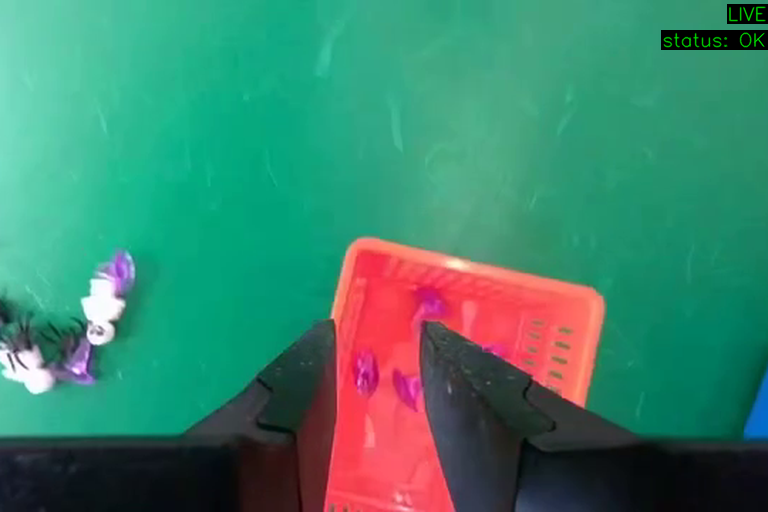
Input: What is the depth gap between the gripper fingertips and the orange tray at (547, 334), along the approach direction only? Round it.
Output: Something like 10 cm.
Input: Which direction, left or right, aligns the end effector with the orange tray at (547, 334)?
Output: My answer: right.
